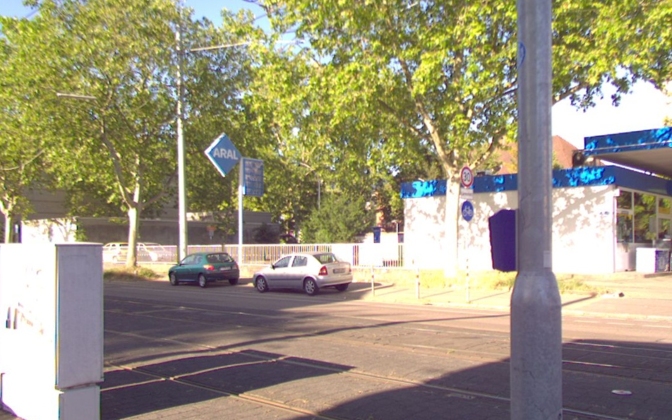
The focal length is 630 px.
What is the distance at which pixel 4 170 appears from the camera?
42835 mm

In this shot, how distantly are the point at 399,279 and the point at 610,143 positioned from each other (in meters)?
9.04

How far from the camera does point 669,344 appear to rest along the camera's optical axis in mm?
8586

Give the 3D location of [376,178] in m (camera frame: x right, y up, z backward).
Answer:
(3.99, 2.96, -61.69)

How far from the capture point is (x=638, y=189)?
24114mm

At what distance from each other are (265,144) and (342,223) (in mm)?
5734

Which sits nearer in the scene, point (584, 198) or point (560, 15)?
point (560, 15)

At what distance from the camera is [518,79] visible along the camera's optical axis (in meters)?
1.84

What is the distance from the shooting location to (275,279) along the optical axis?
22479 millimetres

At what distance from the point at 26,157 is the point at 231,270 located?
65.0 ft

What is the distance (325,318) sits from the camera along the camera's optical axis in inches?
484

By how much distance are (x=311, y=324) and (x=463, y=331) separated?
2782 mm

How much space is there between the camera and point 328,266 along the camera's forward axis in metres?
21.1

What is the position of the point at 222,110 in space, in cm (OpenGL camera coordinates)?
(-604, 518, -3436)

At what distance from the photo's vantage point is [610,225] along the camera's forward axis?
73.2 ft

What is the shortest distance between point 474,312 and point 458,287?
5847mm

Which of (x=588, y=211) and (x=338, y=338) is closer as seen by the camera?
(x=338, y=338)

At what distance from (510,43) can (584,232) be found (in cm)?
2287

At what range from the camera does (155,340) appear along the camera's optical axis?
31.5 feet

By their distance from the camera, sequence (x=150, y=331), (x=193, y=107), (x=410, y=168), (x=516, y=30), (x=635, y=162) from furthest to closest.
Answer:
(x=410, y=168) → (x=193, y=107) → (x=635, y=162) → (x=150, y=331) → (x=516, y=30)

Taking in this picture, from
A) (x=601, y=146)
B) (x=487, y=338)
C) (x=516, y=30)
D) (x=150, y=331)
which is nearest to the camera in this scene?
(x=516, y=30)

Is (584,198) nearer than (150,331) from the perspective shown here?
No

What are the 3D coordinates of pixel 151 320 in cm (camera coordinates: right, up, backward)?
(-351, -206, -1218)
